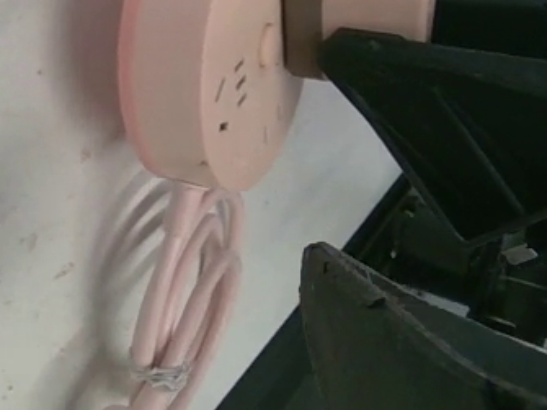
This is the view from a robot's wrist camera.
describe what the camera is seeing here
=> A pinkish power strip with its cord looped and tied lies on a pale, marked surface, with dark gripper fingers at the right.
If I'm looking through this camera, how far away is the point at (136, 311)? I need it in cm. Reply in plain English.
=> Estimated at 30.3 centimeters.
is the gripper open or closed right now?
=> The gripper is open, with a gap between its fingers.
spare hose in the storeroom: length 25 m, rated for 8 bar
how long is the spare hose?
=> 25 m
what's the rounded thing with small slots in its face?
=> a power strip
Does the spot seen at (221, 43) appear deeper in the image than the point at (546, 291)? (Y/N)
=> N
